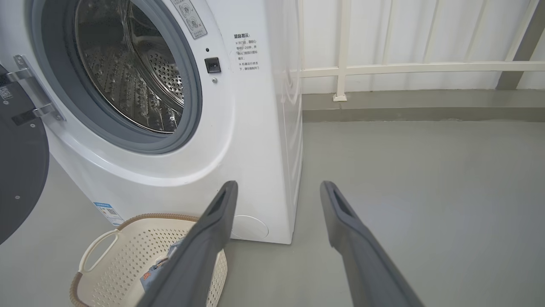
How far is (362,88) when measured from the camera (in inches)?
46.93

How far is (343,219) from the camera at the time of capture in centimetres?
7.7

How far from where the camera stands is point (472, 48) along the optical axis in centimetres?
87.5

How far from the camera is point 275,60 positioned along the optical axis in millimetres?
289

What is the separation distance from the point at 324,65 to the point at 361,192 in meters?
0.703

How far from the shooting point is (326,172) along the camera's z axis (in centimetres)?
76.8

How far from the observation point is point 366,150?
0.861 metres

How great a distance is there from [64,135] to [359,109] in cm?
109.1

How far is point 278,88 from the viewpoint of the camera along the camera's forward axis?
1.045 feet

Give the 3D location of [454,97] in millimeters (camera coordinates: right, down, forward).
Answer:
(885, -259, 1009)

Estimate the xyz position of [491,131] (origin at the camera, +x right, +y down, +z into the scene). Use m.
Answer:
(0.920, -0.081, 0.858)

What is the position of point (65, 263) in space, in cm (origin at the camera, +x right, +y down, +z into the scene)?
(-58.8, 32.0, 56.9)

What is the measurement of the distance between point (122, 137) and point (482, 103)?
4.505 ft

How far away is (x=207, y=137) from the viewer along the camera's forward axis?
39.3 centimetres

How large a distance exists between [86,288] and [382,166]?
2.862 feet

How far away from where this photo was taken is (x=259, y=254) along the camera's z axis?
0.528 meters

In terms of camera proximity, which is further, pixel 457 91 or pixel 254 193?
pixel 457 91

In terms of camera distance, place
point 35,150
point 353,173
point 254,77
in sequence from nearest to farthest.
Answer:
point 254,77 < point 35,150 < point 353,173

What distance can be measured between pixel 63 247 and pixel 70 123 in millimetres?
451

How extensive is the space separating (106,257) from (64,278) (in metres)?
0.234

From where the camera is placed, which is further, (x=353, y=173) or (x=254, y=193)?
(x=353, y=173)

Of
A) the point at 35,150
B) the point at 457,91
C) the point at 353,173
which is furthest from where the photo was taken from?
the point at 457,91
